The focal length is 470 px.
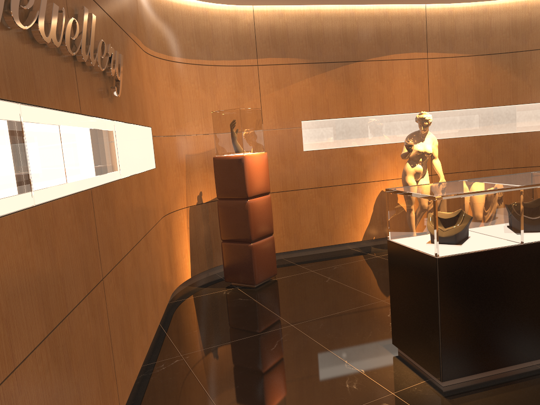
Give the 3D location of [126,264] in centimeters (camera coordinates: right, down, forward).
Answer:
(-98, 42, 318)

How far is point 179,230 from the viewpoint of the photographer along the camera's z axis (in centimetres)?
530

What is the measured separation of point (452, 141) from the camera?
6.86 meters

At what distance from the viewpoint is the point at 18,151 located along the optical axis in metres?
1.76

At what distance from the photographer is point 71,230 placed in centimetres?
223

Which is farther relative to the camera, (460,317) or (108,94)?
(108,94)

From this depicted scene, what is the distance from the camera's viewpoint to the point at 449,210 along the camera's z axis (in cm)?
280

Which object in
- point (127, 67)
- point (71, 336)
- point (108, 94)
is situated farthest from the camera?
point (127, 67)

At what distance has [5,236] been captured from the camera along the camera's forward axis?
1.60 m

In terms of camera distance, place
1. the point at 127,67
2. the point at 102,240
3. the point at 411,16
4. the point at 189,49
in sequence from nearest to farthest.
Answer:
1. the point at 102,240
2. the point at 127,67
3. the point at 189,49
4. the point at 411,16

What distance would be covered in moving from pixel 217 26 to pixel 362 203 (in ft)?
10.0

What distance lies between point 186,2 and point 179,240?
2763 millimetres

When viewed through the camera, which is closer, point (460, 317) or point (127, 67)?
point (460, 317)

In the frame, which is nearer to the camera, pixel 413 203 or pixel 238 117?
pixel 413 203

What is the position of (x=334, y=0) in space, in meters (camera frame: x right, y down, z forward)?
(0.81, -2.55, 5.90)

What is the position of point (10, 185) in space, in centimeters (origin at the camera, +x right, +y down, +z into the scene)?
(-93, -6, 167)

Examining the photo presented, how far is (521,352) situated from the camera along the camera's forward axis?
10.0 ft

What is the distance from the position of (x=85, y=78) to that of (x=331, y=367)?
8.16 feet

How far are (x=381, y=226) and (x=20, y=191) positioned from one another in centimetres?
561

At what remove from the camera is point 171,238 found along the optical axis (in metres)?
5.09

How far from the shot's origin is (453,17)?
21.8 feet

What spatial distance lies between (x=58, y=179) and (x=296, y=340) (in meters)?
2.39

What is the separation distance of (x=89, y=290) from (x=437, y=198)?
201 centimetres
